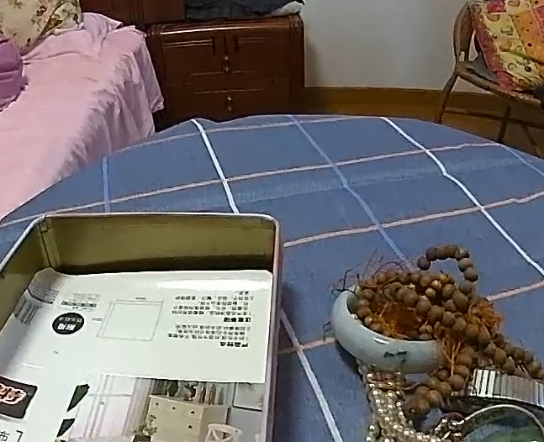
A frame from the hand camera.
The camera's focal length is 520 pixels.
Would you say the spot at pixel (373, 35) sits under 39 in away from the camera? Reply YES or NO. NO
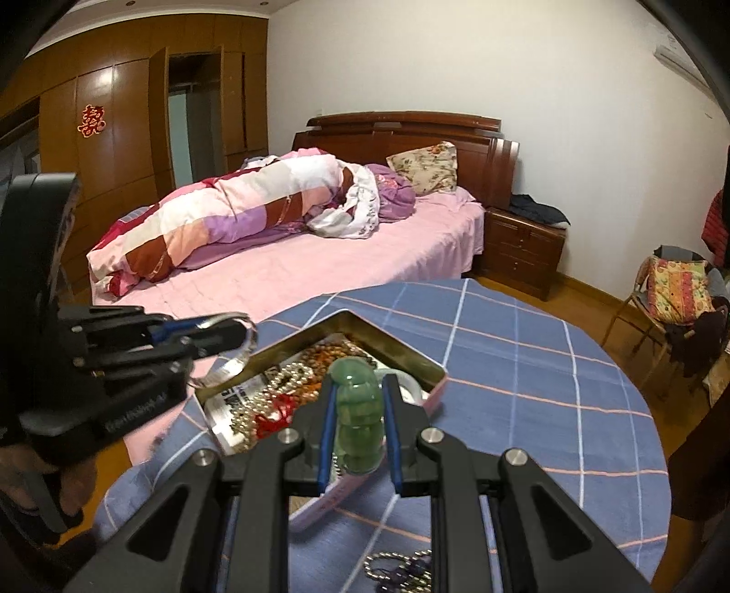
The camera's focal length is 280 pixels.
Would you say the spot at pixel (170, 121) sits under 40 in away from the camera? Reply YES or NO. NO
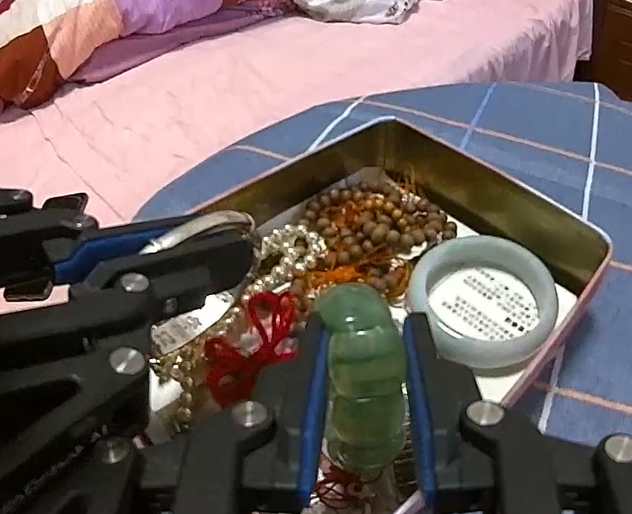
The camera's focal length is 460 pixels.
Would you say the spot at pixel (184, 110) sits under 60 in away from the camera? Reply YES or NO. YES
